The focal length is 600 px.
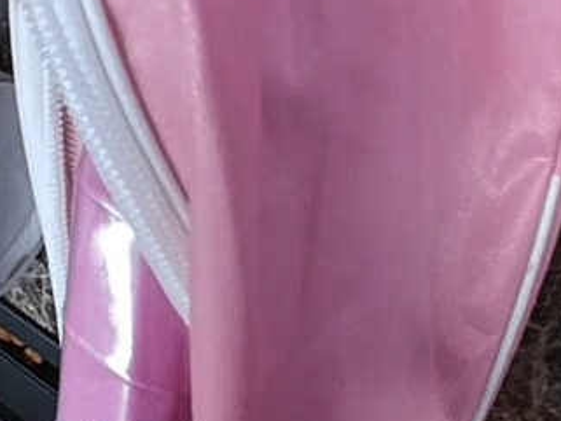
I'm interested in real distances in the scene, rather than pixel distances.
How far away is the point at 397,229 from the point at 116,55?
0.193ft

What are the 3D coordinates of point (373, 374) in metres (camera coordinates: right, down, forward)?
(0.017, 0.030, 0.105)

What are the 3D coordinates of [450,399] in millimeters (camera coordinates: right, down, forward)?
(34, 38, 112)

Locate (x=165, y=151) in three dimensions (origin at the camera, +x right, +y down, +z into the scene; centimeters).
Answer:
(-1.4, -0.7, 7.1)

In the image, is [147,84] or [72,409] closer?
[147,84]

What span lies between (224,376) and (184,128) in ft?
0.115

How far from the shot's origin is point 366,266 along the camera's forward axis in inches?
4.01

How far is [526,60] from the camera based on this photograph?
0.327 feet

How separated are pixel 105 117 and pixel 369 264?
5.3 centimetres

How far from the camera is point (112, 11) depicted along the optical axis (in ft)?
0.212

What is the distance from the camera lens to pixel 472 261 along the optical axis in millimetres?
107

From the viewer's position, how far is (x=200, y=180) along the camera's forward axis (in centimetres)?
7.3

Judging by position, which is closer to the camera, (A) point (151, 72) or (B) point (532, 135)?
(A) point (151, 72)

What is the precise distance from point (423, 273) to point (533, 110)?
1.41 inches

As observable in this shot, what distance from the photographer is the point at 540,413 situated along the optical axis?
12.2 centimetres

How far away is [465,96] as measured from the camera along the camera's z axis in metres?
0.102

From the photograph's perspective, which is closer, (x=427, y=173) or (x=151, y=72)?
(x=151, y=72)

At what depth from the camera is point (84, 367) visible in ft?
0.300

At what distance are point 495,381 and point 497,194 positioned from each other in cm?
4.0

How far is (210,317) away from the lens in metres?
0.078

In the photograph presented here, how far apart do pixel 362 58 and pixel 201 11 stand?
37 millimetres
